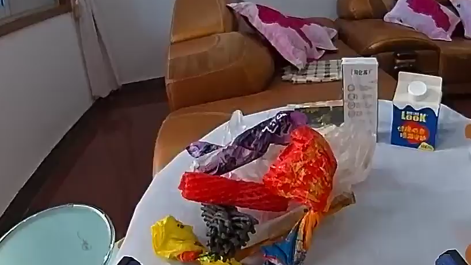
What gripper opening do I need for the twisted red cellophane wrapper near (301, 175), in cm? 5.6 cm
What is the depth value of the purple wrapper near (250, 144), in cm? 36.9 cm
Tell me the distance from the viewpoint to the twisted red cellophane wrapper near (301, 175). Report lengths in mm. 320 mm
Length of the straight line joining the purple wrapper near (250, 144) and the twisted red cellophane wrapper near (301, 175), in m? 0.077 m
